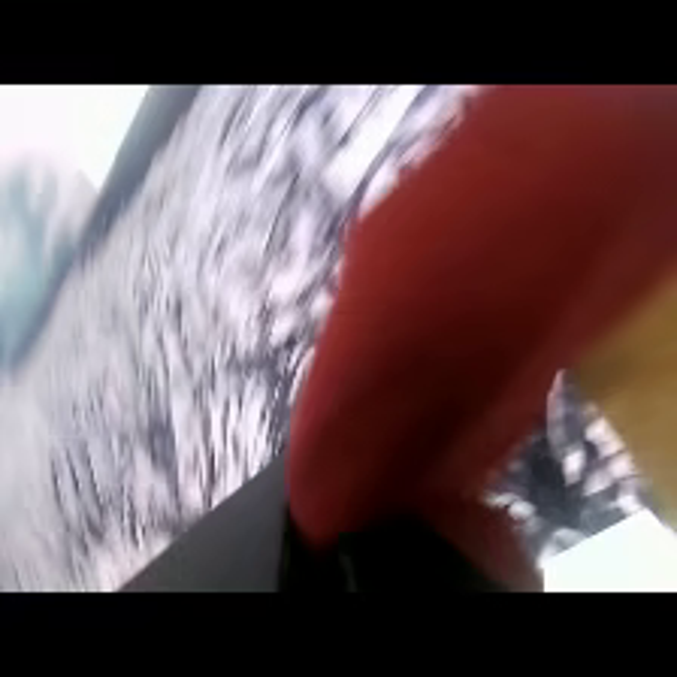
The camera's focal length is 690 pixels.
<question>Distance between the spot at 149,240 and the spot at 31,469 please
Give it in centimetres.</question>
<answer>34.3</answer>
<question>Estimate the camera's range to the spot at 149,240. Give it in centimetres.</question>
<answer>65.8</answer>
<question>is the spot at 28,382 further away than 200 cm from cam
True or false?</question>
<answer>false</answer>
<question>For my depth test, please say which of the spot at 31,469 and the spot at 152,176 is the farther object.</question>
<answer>spot at 31,469</answer>
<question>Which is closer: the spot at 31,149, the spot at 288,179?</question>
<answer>spot at 288,179</answer>
